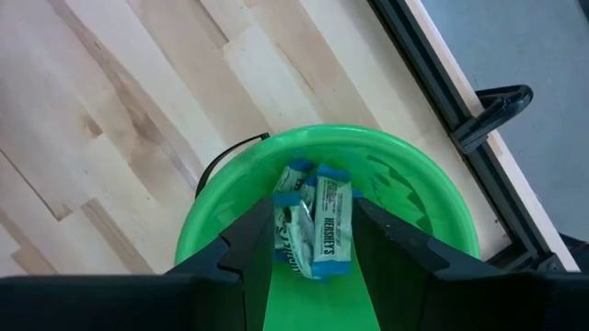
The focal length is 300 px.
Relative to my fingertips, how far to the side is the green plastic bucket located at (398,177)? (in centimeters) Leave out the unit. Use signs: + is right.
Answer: 5.7
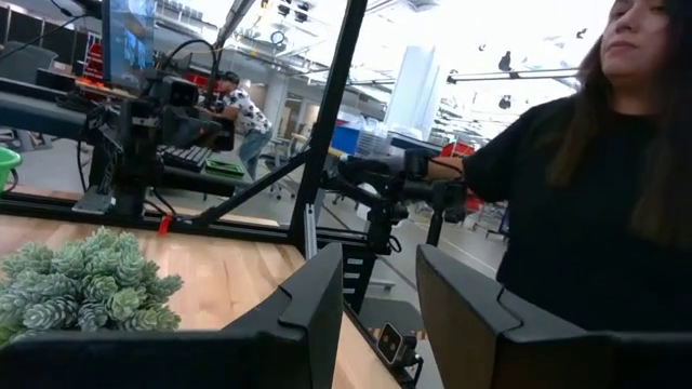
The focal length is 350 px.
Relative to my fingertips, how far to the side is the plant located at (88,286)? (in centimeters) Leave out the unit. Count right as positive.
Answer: -21.5
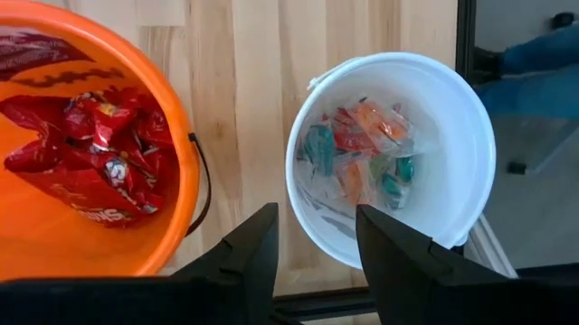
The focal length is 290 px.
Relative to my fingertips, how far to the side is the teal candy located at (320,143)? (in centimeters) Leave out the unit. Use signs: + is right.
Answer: 1.4
